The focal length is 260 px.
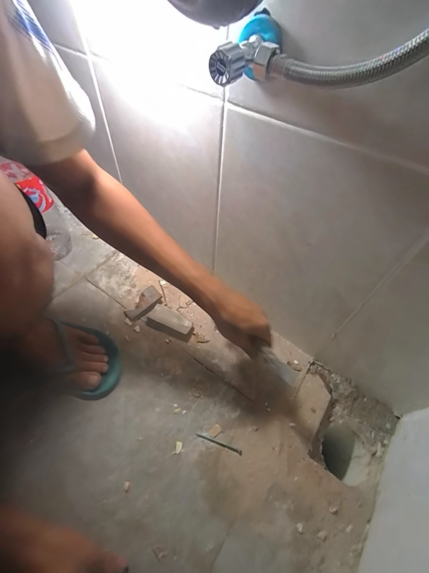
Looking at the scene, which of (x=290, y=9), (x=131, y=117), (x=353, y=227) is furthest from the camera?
(x=131, y=117)

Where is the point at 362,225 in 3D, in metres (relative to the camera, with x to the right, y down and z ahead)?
(0.165, -0.068, 0.290)

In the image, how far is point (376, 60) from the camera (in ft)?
0.61

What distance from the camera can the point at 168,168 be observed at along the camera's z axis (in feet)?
1.44

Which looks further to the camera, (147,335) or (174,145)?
(147,335)

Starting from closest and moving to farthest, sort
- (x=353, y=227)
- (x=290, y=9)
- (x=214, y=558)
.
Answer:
(x=290, y=9) < (x=353, y=227) < (x=214, y=558)

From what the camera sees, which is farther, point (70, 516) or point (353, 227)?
point (70, 516)

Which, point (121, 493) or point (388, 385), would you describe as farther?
point (388, 385)

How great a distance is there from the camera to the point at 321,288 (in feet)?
1.27

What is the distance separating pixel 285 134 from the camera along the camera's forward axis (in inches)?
11.18

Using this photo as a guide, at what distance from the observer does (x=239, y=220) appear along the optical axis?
40.8 cm

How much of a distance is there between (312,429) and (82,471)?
0.36m

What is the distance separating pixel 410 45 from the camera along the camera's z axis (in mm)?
175

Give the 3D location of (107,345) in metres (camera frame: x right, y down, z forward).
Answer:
(-0.196, 0.107, 0.479)

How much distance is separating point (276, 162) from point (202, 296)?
0.19 metres

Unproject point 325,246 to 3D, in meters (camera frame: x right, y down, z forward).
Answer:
(0.142, -0.052, 0.335)

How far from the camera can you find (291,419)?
0.44 m

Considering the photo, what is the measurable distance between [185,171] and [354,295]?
0.31 meters

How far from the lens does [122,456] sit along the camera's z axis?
394mm

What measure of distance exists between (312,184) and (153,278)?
40.2cm

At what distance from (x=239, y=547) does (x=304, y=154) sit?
496 millimetres

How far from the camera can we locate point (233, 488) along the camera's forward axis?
38.1 cm

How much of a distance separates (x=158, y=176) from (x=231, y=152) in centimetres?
17.9
